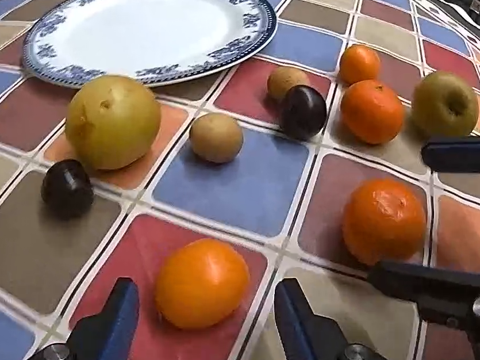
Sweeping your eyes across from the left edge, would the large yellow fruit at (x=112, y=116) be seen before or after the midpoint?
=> before
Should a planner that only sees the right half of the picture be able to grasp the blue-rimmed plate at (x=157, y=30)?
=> no
